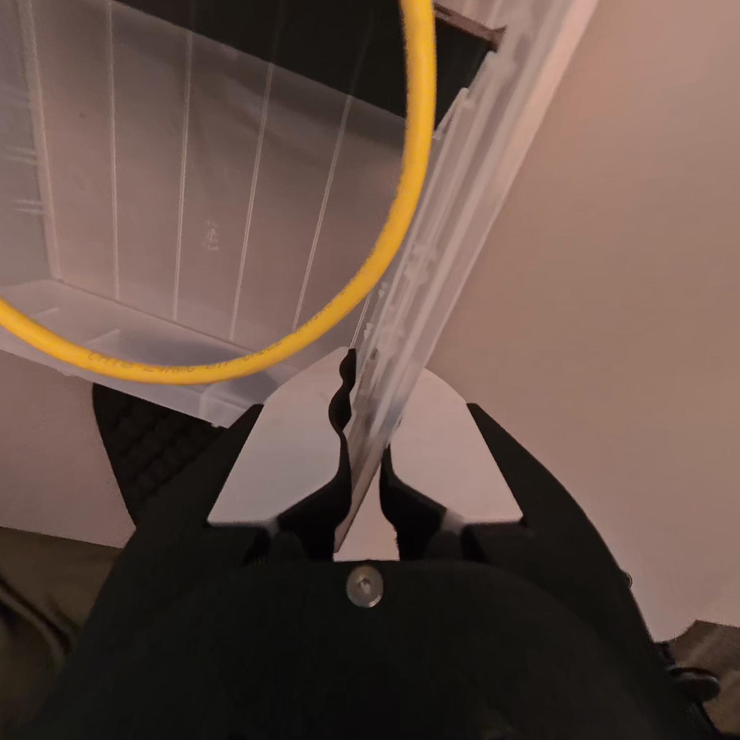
### Determine the distance from the spot at (318,436) to the spot at (591,21). Give it in centimeters. Roughly is fine. Leave out the unit.
18

### The spot at (591,21) and the spot at (55,266): how much farther off is the second one? Give it in centimeters. Roughly is fine. Leave out the unit.
6

### Calculate the distance from the spot at (722,547) to the spot at (523,226). Give it in centimeters. Roughly is fine. Leave out the unit.
26

